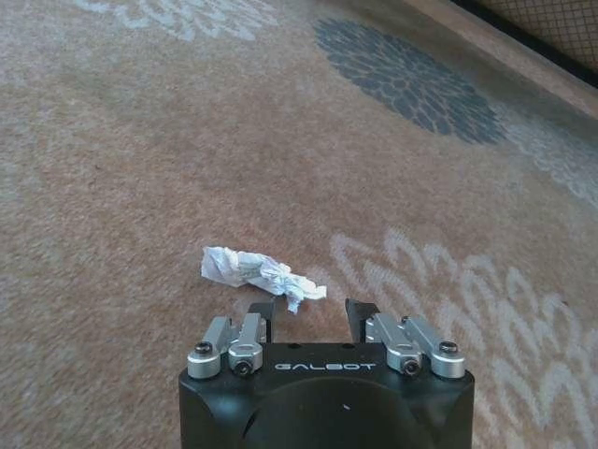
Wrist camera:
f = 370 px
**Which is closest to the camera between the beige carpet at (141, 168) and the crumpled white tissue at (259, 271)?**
crumpled white tissue

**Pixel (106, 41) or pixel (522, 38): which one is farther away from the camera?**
pixel (522, 38)

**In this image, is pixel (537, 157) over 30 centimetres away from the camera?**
Yes.

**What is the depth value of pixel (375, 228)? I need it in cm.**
32.2

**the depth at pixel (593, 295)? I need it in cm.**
38.6

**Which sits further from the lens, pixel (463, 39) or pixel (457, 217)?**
pixel (463, 39)

